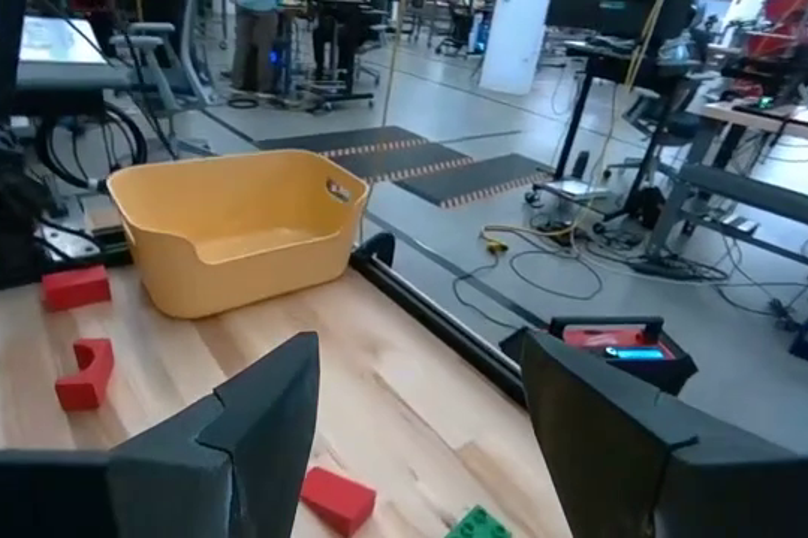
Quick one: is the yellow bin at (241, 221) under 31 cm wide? yes
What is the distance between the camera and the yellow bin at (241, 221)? about 67.6 cm
